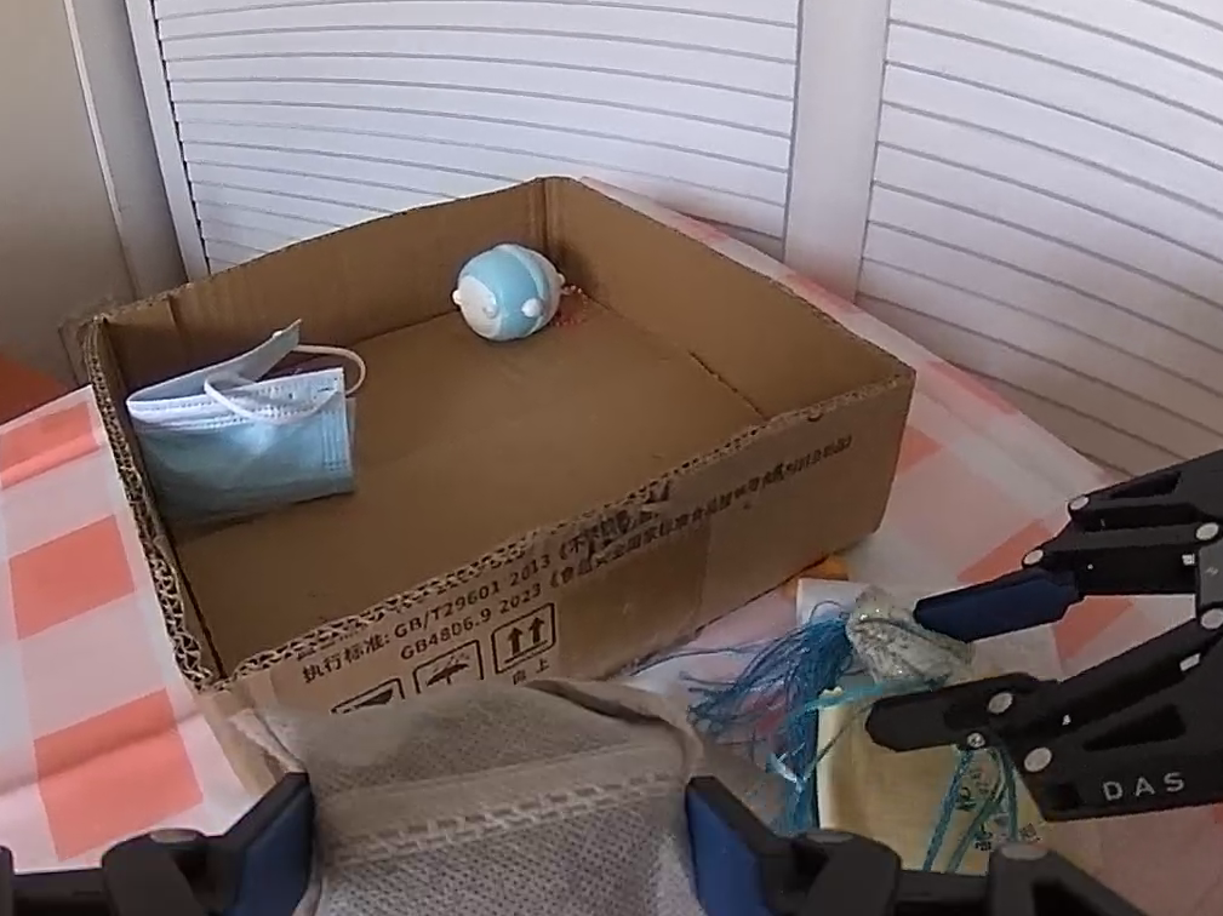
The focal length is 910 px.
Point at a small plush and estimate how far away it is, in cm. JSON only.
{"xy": [510, 287], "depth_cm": 40.6}
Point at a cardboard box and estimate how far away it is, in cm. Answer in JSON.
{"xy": [692, 511], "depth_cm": 26.3}
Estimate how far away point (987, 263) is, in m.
0.444
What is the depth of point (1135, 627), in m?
0.290
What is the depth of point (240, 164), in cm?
85.5
